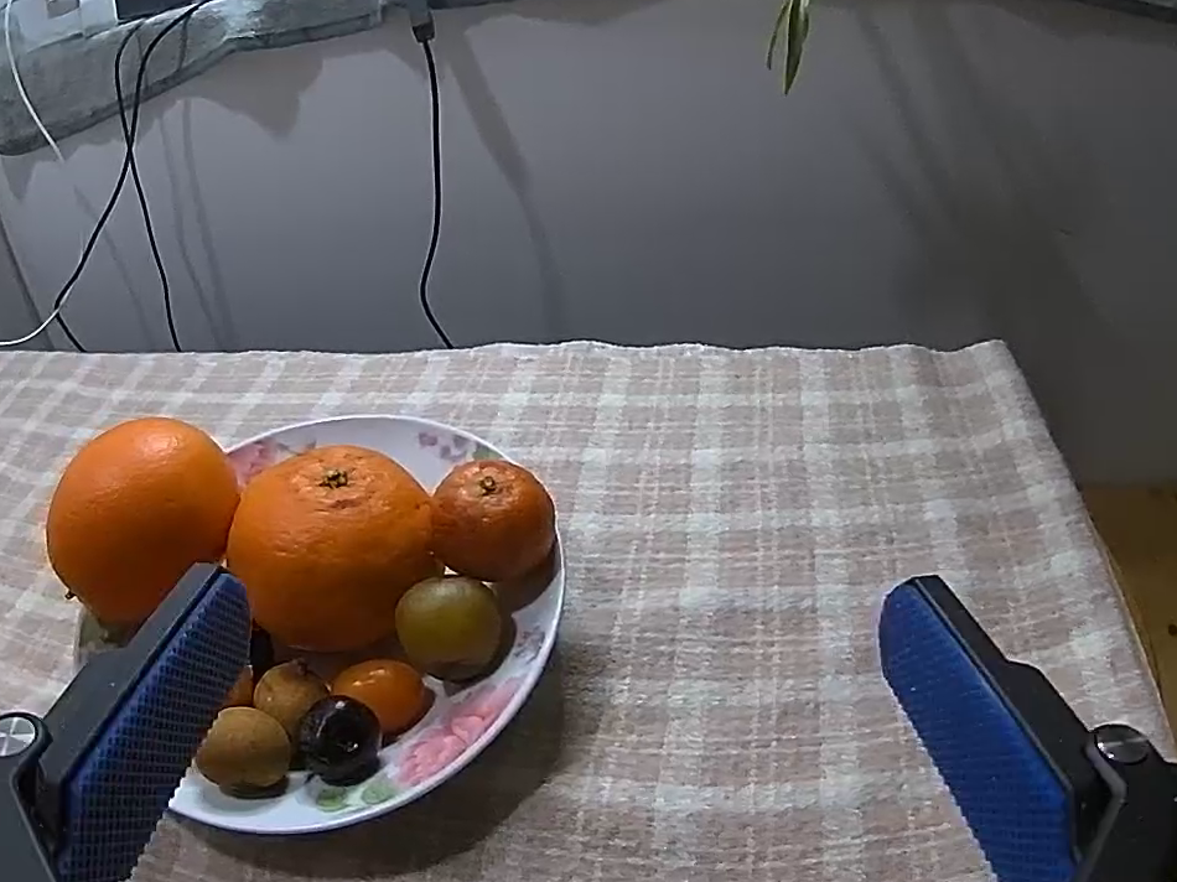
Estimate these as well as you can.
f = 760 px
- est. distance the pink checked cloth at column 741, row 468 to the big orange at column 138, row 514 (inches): 9.0
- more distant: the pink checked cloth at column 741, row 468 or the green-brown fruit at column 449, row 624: pink checked cloth
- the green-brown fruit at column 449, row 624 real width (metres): 0.034
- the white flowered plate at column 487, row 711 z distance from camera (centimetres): 19.4
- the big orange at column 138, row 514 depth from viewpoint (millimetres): 207
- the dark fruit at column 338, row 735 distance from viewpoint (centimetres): 18.2
